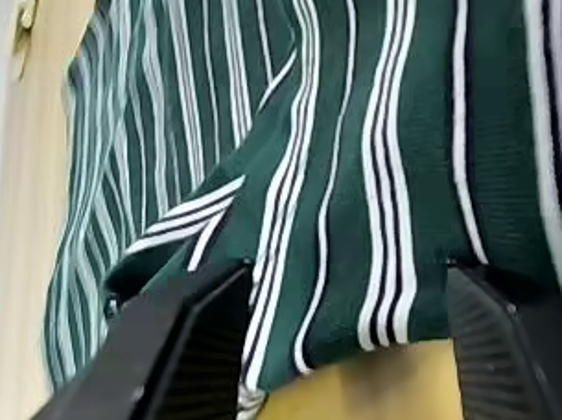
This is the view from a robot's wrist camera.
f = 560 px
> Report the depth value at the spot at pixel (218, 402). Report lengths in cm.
8.2cm or so.
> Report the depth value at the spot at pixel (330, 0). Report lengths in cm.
13.4cm or so.
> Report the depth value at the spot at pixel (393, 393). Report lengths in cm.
11.8cm or so.
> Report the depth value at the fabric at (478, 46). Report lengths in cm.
9.4cm or so.
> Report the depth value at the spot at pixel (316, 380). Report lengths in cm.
14.0cm or so.
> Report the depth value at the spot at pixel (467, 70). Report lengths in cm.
9.6cm or so.
